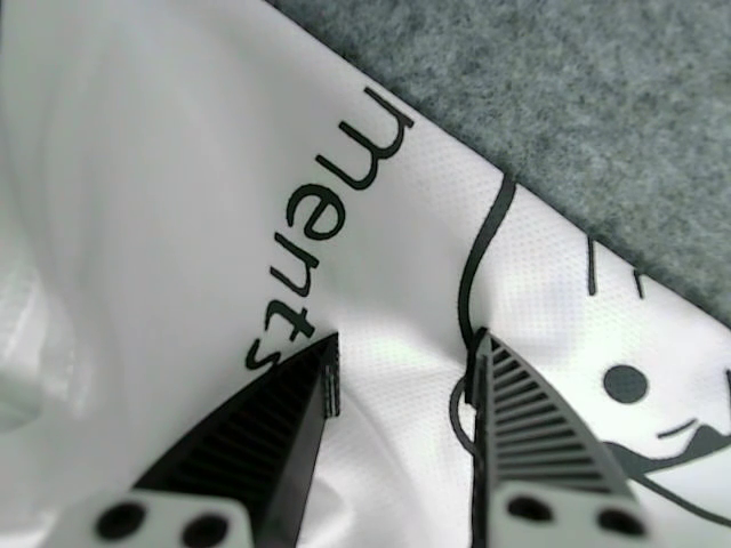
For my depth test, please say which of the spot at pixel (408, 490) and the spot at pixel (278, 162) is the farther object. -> The spot at pixel (408, 490).
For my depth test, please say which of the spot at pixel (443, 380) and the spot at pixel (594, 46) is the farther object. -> The spot at pixel (443, 380).
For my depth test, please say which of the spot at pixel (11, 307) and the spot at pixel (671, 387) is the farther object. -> The spot at pixel (671, 387).
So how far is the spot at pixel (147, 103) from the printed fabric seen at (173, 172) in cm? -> Approximately 1.7 centimetres.
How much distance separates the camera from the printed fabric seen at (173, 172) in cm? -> Approximately 12.7 centimetres.
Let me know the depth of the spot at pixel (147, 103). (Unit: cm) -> Approximately 12.4 centimetres.
